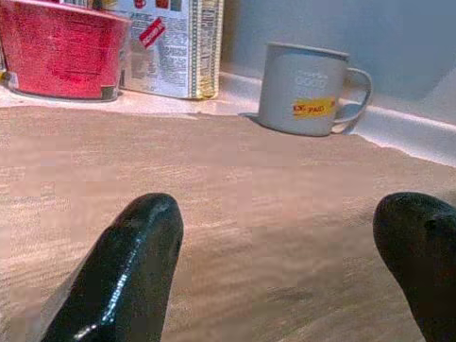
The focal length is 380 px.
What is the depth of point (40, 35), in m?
0.345
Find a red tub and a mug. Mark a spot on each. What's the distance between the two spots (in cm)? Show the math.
Red tub: at (59, 48), depth ≈ 35.3 cm
Mug: at (303, 79), depth ≈ 35.4 cm
Difference across the image ≈ 22.9 cm
Depth difference = 35.4 − 35.3 = 0.1 cm
Total distance = √(difference across the image² + depth difference²) = √(22.9² + 0.1²) = 22.9 cm
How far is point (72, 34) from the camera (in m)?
0.351
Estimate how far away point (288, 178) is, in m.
0.232
